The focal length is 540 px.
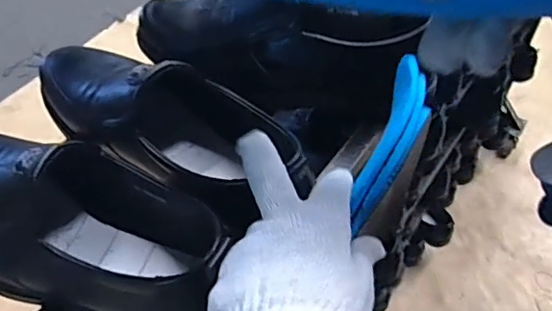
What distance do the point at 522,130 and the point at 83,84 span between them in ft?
5.115

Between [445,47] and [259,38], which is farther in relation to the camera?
[259,38]

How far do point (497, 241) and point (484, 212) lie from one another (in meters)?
0.092

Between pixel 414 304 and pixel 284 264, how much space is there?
1.242m

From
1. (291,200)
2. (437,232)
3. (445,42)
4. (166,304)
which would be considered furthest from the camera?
(437,232)

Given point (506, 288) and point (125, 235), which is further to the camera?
point (506, 288)

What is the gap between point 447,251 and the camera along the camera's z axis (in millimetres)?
1503

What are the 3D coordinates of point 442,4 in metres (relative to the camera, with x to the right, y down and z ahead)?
(0.073, -0.066, 0.238)

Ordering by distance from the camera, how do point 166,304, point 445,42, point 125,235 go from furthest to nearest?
point 125,235 > point 166,304 > point 445,42

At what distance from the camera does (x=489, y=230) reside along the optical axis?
1.577m

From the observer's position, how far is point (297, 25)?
1.510 ft

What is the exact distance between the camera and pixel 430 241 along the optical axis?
1434mm

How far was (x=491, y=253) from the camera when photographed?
1.532 metres

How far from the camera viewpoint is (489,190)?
1638 mm

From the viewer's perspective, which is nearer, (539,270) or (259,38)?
(259,38)

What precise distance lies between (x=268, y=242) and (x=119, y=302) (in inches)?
5.40

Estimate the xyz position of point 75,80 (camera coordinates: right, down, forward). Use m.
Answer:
(-0.174, -0.065, 0.468)

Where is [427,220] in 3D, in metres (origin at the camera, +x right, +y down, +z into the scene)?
(0.395, 0.170, 1.420)

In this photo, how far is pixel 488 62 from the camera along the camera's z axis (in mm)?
260

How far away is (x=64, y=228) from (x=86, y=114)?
0.306ft

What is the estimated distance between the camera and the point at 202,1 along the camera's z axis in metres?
0.521

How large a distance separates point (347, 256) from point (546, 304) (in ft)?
4.517

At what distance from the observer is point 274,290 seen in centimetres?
26.2
